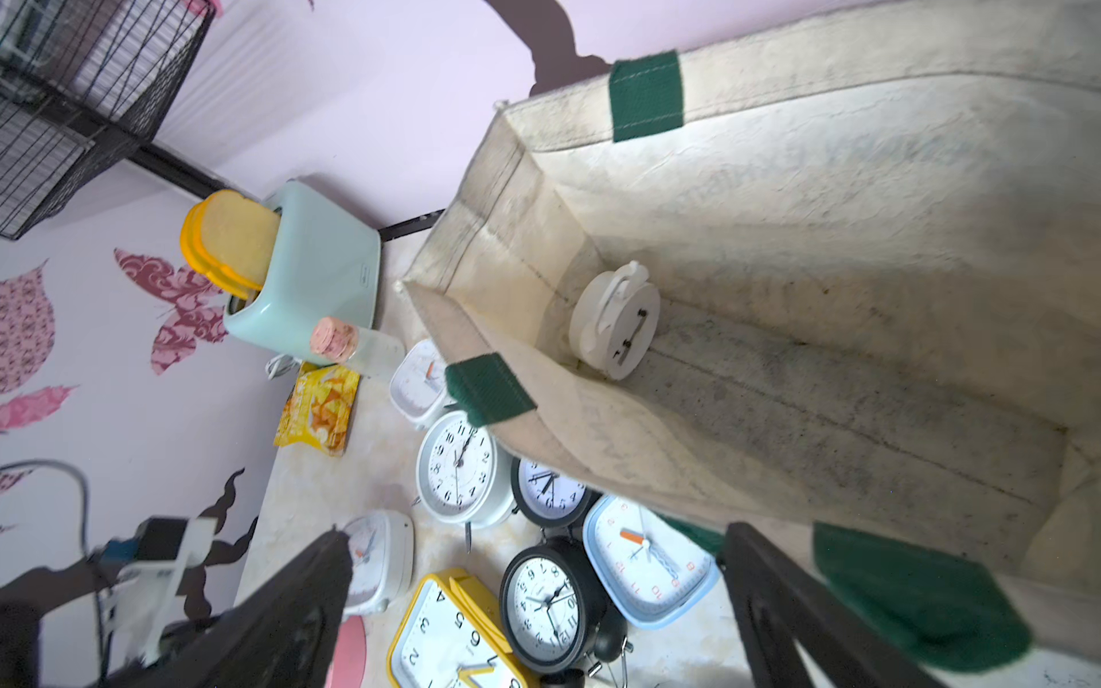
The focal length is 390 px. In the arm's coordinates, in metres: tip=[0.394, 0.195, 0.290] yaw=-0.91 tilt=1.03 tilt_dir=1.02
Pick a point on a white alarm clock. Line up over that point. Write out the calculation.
White alarm clock: at (464, 488)
Where the gripper would land: (711, 545)
Offset right in the picture ≈ -0.221 m
Offset up in the picture ≈ 0.045 m
Picture right, in the arm's axes = (cos(yaw), sin(yaw)) = (cos(-0.91), sin(-0.91)) = (0.614, -0.790)
Picture up, in the arm's axes = (-sin(yaw), cos(yaw)) = (0.790, 0.614)
Move = offset right * picture right + offset up * picture up = -0.221 * (0.614, -0.790) + 0.045 * (0.790, 0.614) = (-0.100, 0.202) m
Goal = tip + move = (0.394, 0.195) + (-0.100, 0.202) = (0.294, 0.397) m
Length of the move = sqrt((-0.100)^2 + 0.202^2) = 0.225 m
Lined up before the move (within 0.02 m)? 0.225 >= 0.02, so no
